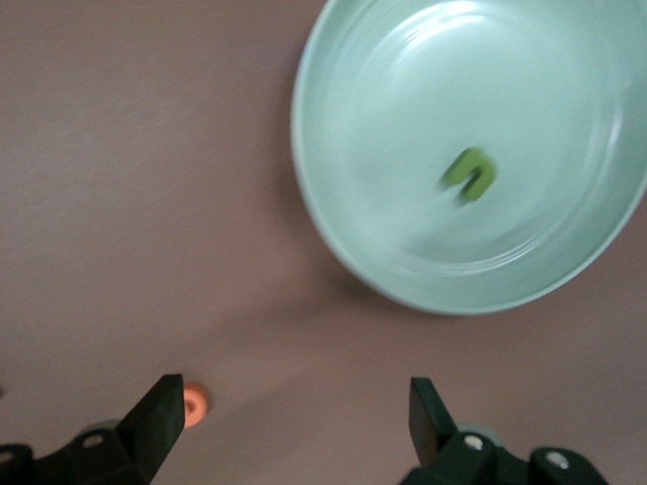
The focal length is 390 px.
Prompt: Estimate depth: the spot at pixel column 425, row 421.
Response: It's roughly 12.4 cm from the lens.

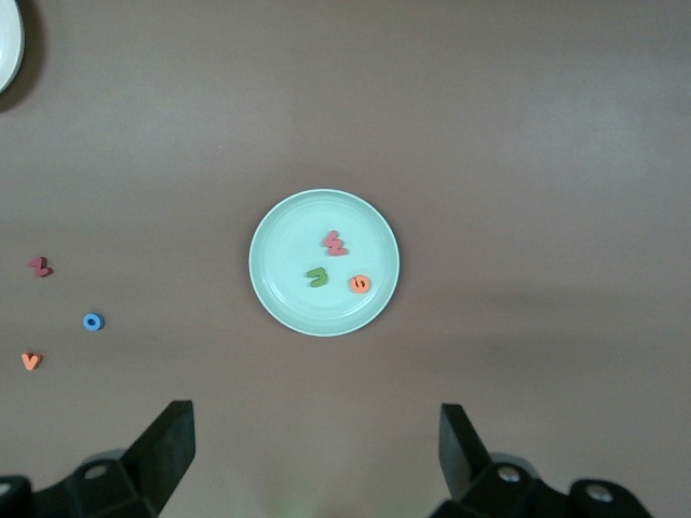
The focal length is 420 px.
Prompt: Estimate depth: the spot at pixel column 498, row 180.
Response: It's roughly 55.4 cm from the lens.

